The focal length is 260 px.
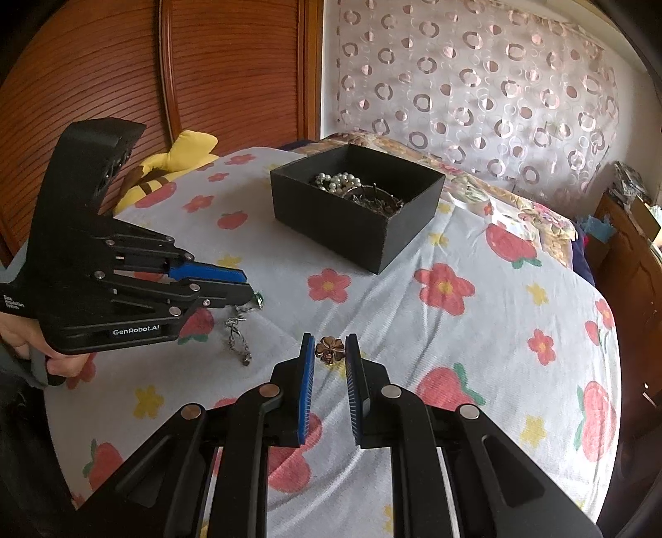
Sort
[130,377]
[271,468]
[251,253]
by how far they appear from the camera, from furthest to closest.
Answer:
[251,253] > [130,377] > [271,468]

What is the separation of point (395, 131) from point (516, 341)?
2.051 metres

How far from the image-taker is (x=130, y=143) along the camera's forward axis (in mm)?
104

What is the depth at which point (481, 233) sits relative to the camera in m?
0.256

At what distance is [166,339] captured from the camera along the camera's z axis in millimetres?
110

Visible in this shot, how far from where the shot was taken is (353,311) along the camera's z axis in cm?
18.2

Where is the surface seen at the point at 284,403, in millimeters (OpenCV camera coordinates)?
(-15, 41, 76)

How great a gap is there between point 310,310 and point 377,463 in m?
0.113

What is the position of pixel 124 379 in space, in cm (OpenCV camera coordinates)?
(-15.1, 7.4, 13.0)

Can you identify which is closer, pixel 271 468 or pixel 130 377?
pixel 271 468

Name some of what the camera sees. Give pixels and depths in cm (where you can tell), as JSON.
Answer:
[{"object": "yellow plush toy", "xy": [174, 164], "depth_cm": 55.3}, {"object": "bronze flower brooch", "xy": [330, 350], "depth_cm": 12.4}, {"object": "chain", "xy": [238, 335]}, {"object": "green stone", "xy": [259, 296], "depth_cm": 18.7}, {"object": "wooden headboard", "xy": [207, 66]}, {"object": "patterned pillow", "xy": [545, 222], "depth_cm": 79.3}]

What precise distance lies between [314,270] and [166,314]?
124mm

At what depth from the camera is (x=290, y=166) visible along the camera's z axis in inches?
9.11

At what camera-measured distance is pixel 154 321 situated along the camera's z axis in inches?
4.05

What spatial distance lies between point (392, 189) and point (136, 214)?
354 millimetres

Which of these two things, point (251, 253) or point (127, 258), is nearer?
point (127, 258)

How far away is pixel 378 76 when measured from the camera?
4.915ft

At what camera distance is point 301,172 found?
9.71 inches
